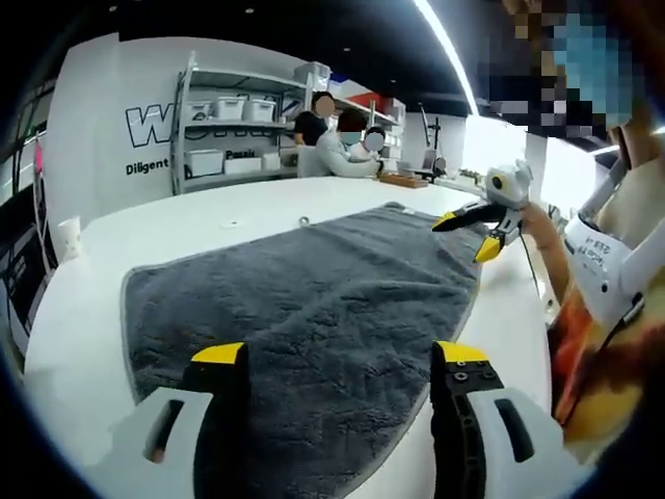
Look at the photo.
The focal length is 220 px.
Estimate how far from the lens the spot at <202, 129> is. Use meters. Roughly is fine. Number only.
1.9

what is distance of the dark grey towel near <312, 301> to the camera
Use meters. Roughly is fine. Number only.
0.2

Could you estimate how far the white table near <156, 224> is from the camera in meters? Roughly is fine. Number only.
0.4

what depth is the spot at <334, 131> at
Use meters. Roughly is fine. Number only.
1.6

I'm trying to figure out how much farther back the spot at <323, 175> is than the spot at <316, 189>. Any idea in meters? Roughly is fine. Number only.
0.8

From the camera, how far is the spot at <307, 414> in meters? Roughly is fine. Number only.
0.1

